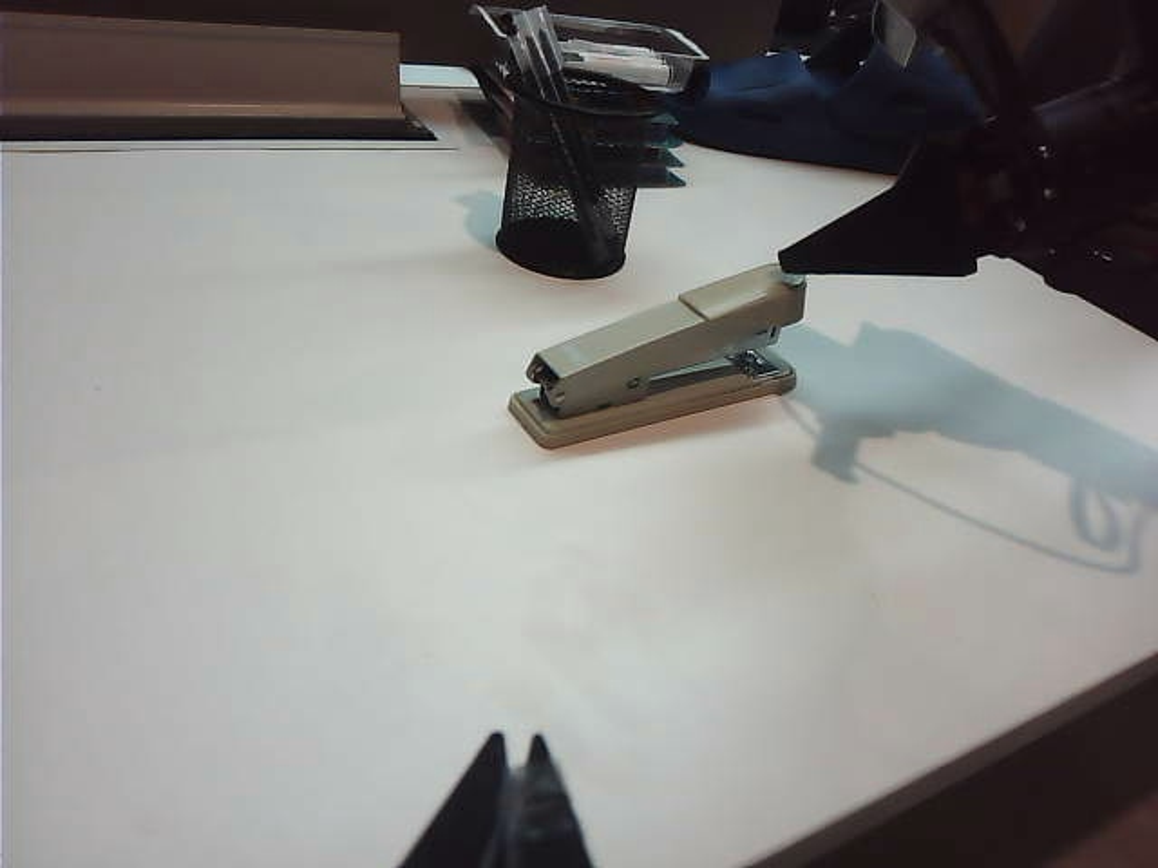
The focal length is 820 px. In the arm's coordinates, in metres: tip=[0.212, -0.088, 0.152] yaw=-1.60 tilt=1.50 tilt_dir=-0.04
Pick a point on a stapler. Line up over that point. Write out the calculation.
Stapler: pixel (693, 353)
Going straight down, the gripper lands: below the picture
Gap right in the picture ≈ 0.063 m
Gap up in the picture ≈ 0.282 m
Picture right, in the arm's axes = (cos(yaw), sin(yaw)) = (cos(-1.60), sin(-1.60)) = (-0.029, -1.000)
Picture up, in the arm's axes = (-sin(yaw), cos(yaw)) = (1.000, -0.029)
Move = gap right × picture right + gap up × picture up = 0.063 × (-0.029, -1.000) + 0.282 × (1.000, -0.029) = (0.280, -0.071) m
New position = tip + move = (0.212, -0.088) + (0.280, -0.071) = (0.492, -0.159) m
Length of the move = √(0.280² + (-0.071)²) = 0.289 m
Lined up to begin with (within 0.02 m)? 0.289 ≥ 0.02, so no
